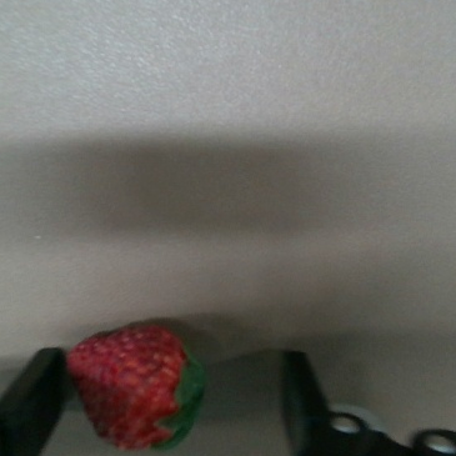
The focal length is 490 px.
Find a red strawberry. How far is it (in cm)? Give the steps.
Position in the image: (139, 381)
Endpoints: (118, 330), (169, 447)
Size in pixels = sqrt((169 - 118)^2 + (447 - 330)^2) = 128 px
Actual size ≈ 3.3 cm
Distance = focal length * actual size / size in pixels = 490 * 3.3 / 128 = 12.6 cm
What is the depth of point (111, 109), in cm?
13.6
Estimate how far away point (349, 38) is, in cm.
13.5
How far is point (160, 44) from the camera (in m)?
0.13
